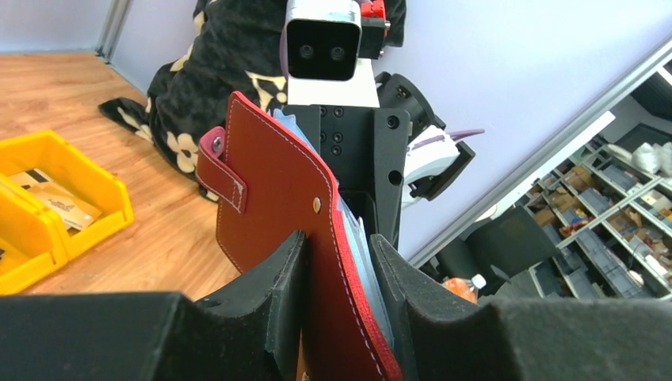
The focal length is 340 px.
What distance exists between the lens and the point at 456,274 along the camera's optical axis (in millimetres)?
2333

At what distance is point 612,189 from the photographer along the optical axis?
16.046ft

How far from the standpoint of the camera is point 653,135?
16.156 ft

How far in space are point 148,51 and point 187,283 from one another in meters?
0.65

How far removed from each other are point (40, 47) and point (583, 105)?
1.20 m

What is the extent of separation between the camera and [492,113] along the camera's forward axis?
775 millimetres

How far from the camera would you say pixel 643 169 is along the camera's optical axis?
4.65 metres

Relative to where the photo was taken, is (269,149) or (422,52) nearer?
(269,149)

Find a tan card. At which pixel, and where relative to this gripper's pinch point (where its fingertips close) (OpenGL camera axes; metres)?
(67, 208), offset (-0.424, -0.004, -0.374)

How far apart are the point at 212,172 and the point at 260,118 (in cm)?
5.0

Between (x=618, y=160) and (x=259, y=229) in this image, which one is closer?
(x=259, y=229)

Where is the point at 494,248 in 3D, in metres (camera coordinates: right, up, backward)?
(1.154, -0.409, -2.587)

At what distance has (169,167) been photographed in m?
0.74

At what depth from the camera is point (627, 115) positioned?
5.21 metres

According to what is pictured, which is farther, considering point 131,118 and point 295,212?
point 131,118

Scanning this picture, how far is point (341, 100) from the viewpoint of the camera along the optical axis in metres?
0.21

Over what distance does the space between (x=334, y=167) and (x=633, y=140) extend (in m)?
6.63

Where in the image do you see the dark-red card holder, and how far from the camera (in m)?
(277,190), 0.154 m

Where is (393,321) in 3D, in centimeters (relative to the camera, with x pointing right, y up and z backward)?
(1.1, -2.8, -7.4)
